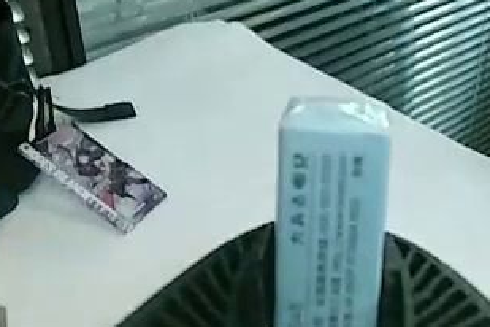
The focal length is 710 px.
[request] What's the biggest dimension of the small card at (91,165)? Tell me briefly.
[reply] Roughly 10.7 cm.
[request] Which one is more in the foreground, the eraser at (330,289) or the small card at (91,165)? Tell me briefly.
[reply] The eraser, I think.
